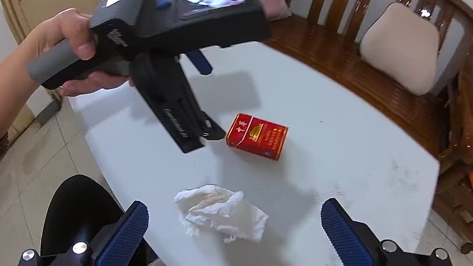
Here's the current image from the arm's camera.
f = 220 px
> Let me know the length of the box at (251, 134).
9 centimeters or so.
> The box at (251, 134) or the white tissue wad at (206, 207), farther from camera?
The box, I'd say.
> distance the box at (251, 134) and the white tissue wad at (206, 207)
About 14 centimeters apart.
